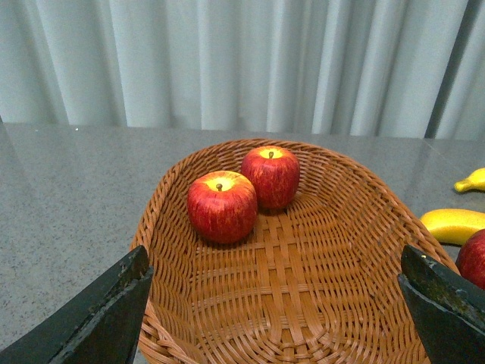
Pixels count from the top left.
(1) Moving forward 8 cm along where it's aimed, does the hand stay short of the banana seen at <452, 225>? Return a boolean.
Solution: true
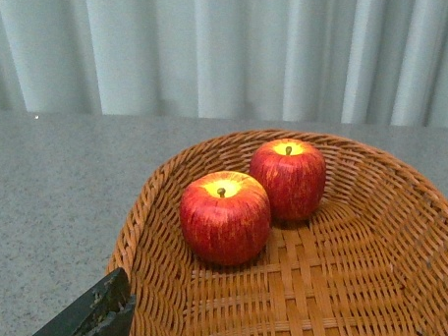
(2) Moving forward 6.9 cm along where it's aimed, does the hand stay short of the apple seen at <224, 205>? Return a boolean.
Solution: true
